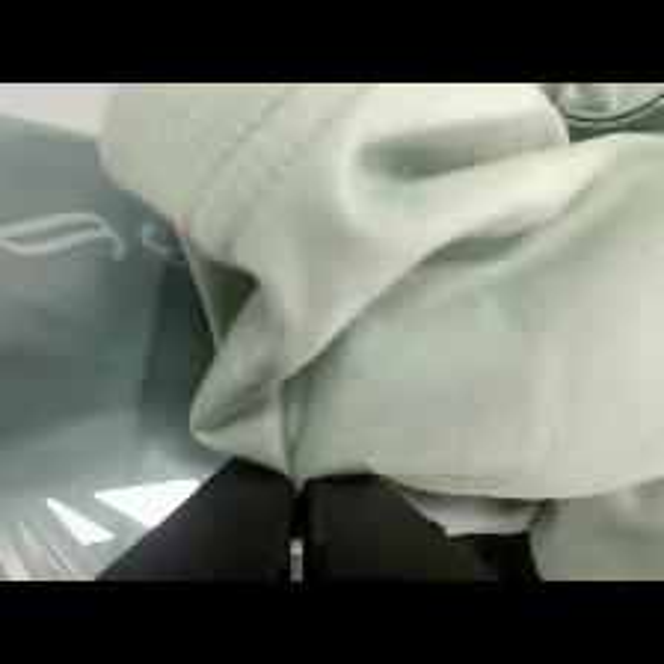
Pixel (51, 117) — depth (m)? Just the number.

0.124

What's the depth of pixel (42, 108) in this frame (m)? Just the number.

0.123

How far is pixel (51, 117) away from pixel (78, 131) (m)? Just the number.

0.005

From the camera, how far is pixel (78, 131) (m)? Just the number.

0.128

